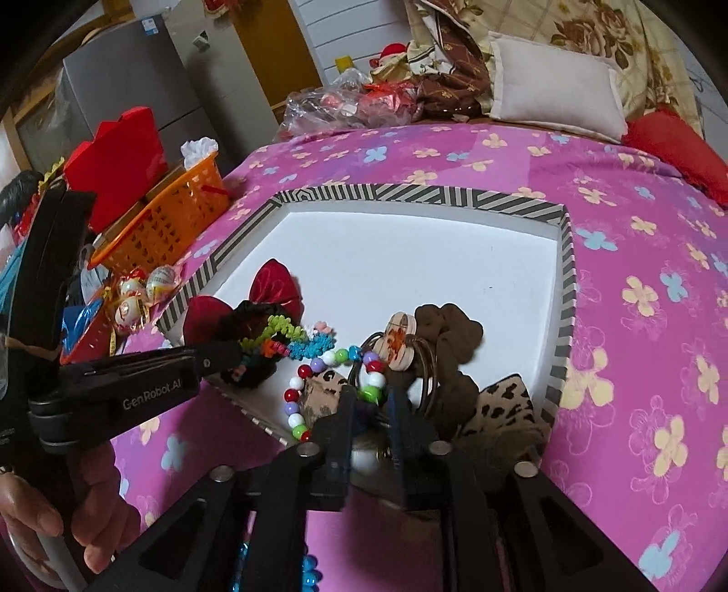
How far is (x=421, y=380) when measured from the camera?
0.15 meters

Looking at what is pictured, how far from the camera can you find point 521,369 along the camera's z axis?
145 mm

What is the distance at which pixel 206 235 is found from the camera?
424mm

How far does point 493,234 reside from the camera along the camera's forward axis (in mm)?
215

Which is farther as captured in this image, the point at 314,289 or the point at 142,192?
the point at 142,192

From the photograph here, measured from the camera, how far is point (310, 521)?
0.13 meters

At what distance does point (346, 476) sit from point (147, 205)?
1.587 ft

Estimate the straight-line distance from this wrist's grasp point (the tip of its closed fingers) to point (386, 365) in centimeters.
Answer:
2.6

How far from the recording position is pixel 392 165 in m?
0.37

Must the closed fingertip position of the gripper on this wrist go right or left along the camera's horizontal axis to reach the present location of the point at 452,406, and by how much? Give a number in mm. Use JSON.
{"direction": "right", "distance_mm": 39}

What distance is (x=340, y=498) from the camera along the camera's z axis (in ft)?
0.20

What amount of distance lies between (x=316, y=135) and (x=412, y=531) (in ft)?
2.64

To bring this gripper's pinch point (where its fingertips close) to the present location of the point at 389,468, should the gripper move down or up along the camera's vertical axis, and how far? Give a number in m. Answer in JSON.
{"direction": "down", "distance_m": 0.037}

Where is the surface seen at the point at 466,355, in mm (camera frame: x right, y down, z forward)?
(53, 17, 144)

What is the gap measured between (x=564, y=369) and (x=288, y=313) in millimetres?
183

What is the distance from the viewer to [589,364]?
5.20 inches

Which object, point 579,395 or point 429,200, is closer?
point 579,395

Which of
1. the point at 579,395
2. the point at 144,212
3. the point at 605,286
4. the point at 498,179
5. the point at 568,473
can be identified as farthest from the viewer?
the point at 144,212

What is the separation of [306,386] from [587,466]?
0.554ft

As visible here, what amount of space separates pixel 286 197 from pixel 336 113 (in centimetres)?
57.7

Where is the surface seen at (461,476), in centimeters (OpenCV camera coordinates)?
(2.5, 4.0, 6.3)

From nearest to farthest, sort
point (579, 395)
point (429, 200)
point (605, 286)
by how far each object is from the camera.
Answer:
point (579, 395) < point (605, 286) < point (429, 200)

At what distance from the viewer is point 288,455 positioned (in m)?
0.07

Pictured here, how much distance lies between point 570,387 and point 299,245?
27.6 centimetres

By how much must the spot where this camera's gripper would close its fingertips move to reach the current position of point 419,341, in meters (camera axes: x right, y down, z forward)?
(0.026, -0.027, 0.015)

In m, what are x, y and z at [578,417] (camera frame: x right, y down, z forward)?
(0.118, 0.052, 0.118)

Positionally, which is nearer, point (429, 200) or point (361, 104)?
point (429, 200)
